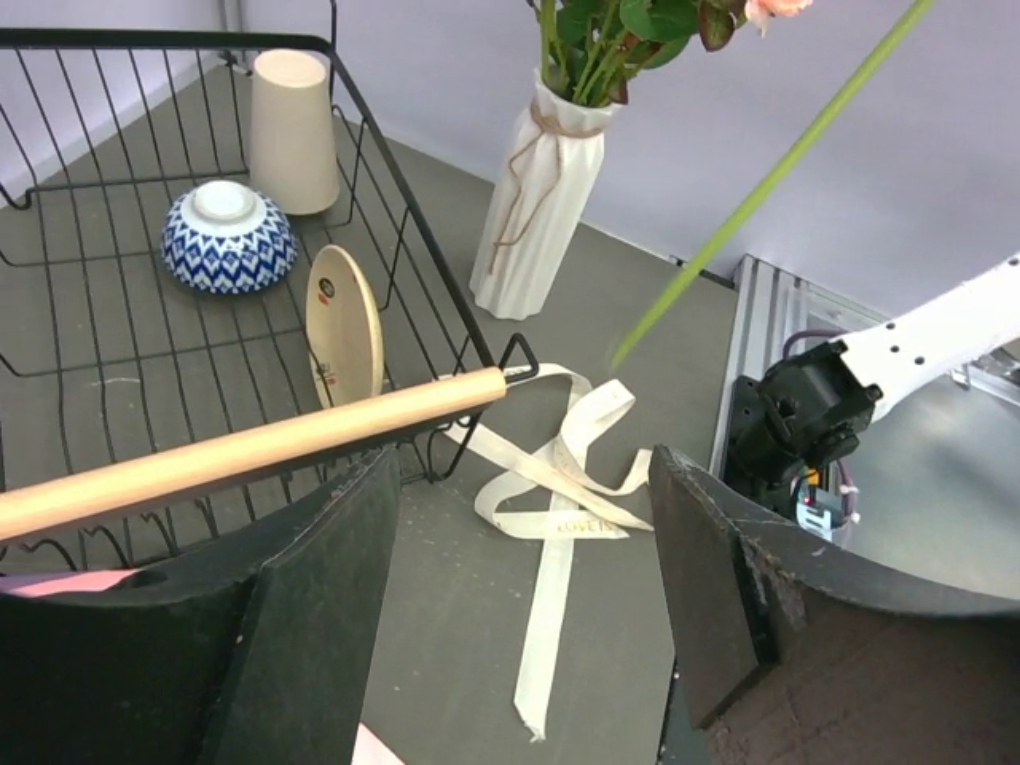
- Suppose a haze effect is added that grows stronger toward the top of the picture; which of the ribbed white vase or the wooden handle looks hazier?
= the ribbed white vase
- Suppose you list the objects from nearest to farthest relative to the camera. Is the wooden handle listed earlier than the ribbed white vase?
= yes
- If someone who confuses left with right were asked to point at the object on the left here, which would they point at, the wooden handle or the ribbed white vase?
= the ribbed white vase
- Does reaching the ribbed white vase with the camera take a longer move than reaching the wooden handle?
= yes
- If the robot shifts sideways to the camera's right, does it go away from or toward the small plate at 341,314?
= away from
